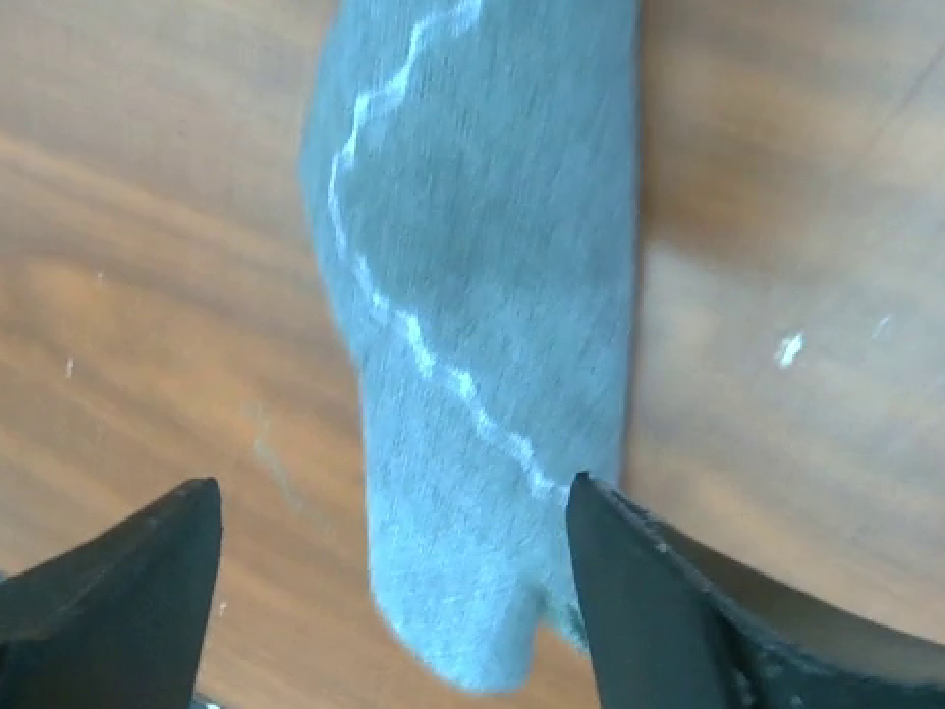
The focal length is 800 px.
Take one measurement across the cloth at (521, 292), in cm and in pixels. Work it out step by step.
Physical span: about 7.8 cm
Endpoints: (326, 289), (632, 294)
Span in the image = sqrt((632 - 326)^2 + (294 - 289)^2) = 306 px
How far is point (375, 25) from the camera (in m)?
0.165
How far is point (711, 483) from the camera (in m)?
0.231
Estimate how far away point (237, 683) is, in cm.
37.2
